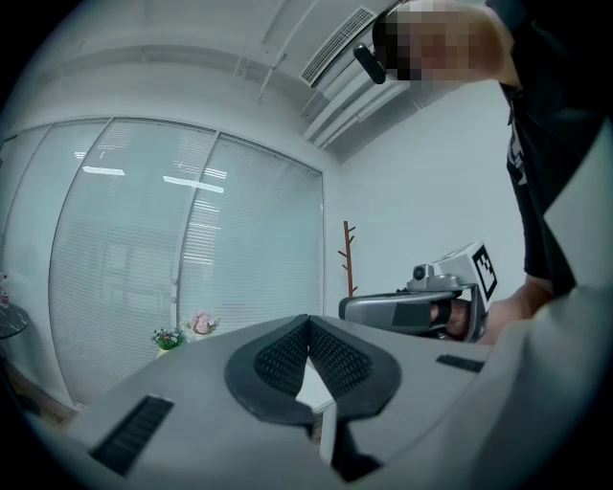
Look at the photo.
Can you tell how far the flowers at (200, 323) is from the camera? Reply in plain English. Looking through the camera, the flowers at (200, 323) is about 46cm away.
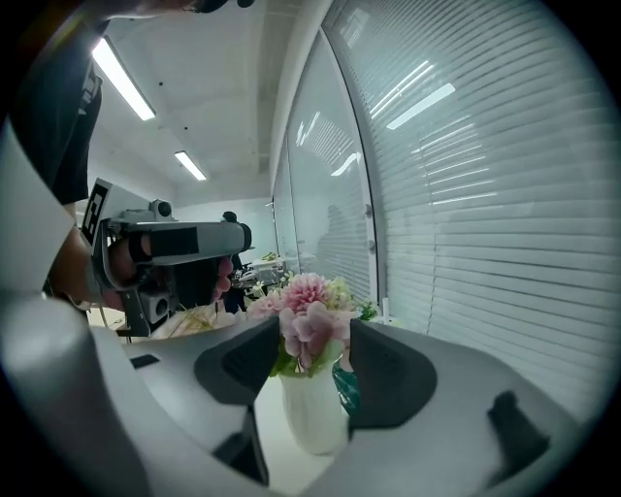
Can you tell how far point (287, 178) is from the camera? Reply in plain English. Looking through the camera, point (287, 178) is about 156cm away.
